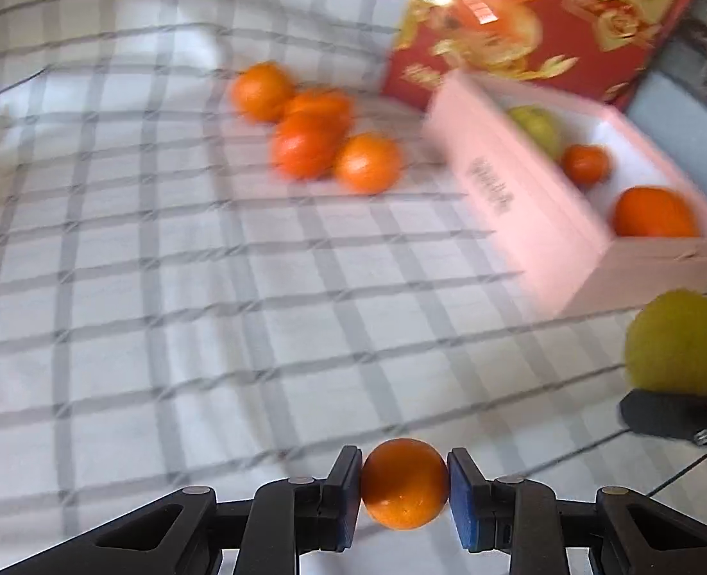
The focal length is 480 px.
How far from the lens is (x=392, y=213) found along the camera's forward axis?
12.05 inches

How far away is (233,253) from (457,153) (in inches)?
7.31

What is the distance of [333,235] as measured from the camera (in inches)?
11.01

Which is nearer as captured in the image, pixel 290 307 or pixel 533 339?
pixel 290 307

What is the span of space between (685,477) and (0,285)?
39.5 cm

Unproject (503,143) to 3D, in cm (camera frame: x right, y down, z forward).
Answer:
(9.6, -9.7, 29.5)

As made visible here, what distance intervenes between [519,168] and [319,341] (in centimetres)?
16.7

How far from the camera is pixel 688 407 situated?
131 mm

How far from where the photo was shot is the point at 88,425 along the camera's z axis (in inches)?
6.75

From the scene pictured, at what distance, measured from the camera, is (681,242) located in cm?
25.2

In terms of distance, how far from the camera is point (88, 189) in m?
0.267

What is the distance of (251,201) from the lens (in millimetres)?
286

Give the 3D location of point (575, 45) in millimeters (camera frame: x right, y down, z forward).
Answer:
(190, -223, 358)

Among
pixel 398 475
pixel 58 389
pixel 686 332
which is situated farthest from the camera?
pixel 58 389

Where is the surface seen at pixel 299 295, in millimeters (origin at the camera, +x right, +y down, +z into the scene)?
(-27, 4, 243)

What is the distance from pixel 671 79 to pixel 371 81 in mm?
328

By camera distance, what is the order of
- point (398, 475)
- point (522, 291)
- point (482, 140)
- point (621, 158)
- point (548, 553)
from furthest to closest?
point (621, 158), point (482, 140), point (522, 291), point (398, 475), point (548, 553)

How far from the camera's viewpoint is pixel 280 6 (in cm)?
36.9

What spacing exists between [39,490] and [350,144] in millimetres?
256

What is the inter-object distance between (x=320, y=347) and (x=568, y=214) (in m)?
0.156

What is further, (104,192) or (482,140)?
(482,140)

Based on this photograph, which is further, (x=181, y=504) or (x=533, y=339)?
(x=533, y=339)

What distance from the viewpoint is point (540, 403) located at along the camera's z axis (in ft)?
0.745
